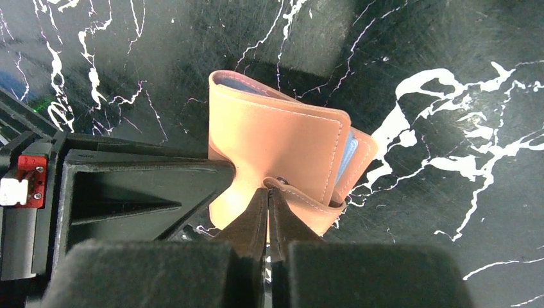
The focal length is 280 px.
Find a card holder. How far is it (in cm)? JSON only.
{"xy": [286, 139], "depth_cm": 13.0}
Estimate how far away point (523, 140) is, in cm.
10.1
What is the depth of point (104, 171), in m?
0.113
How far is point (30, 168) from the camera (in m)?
0.098
